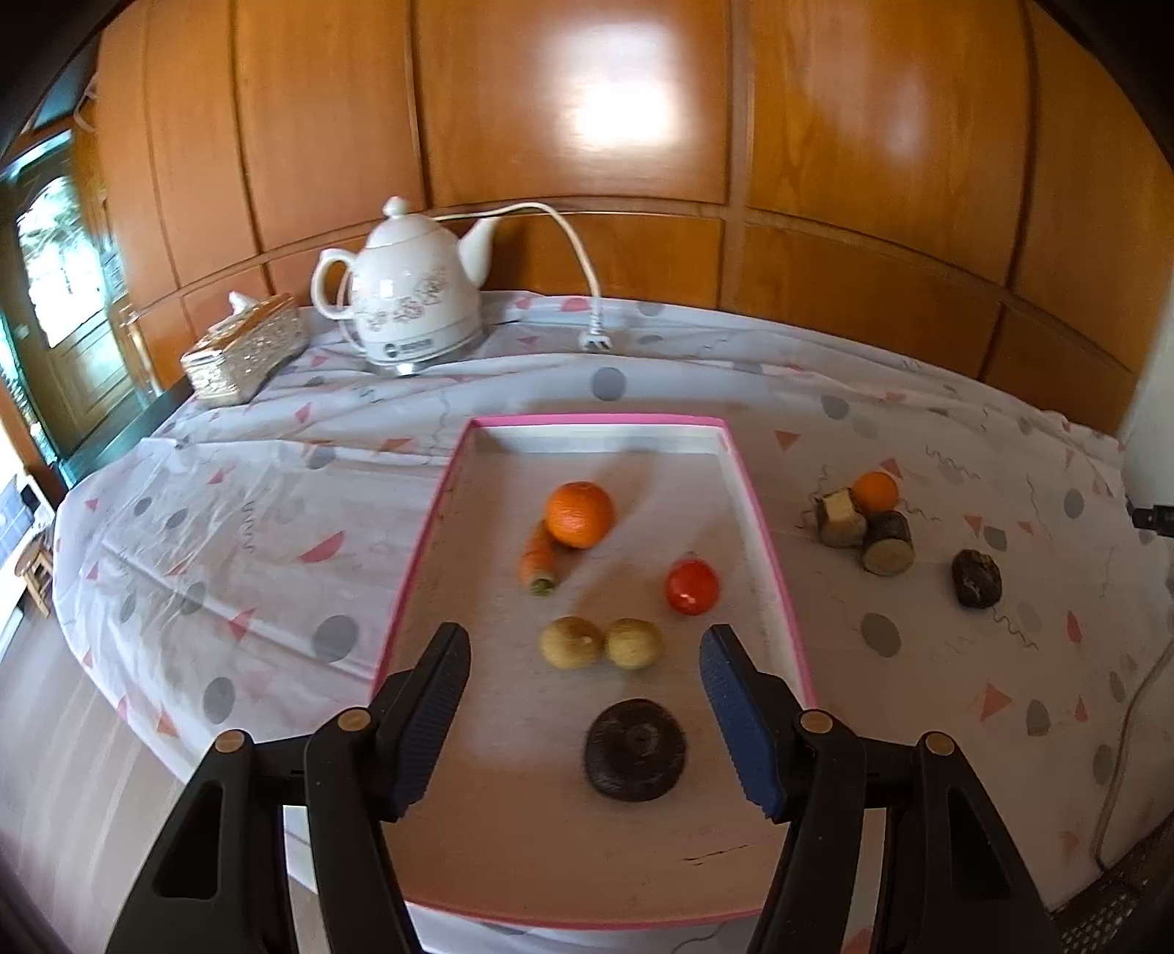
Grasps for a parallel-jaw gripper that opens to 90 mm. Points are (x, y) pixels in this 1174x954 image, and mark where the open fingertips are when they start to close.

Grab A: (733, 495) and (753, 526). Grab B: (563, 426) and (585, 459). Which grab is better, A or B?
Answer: B

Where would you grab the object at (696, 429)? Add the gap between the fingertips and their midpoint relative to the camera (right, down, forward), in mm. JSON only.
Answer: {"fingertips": [[433, 472], [495, 490]], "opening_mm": 55, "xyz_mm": [-84, -21, 305]}

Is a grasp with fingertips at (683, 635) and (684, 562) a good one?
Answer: Yes

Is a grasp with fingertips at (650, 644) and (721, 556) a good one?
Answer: No

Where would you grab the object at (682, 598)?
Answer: [[645, 586], [735, 607]]

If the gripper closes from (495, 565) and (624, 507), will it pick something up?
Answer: Yes

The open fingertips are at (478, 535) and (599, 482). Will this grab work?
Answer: No

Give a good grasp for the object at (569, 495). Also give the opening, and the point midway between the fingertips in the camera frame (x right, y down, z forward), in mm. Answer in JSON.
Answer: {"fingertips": [[497, 543], [643, 533]], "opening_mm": 85, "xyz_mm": [-8, 15, 262]}

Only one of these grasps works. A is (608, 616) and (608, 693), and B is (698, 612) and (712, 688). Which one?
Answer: A

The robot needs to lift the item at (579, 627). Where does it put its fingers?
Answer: [[602, 616], [604, 694]]

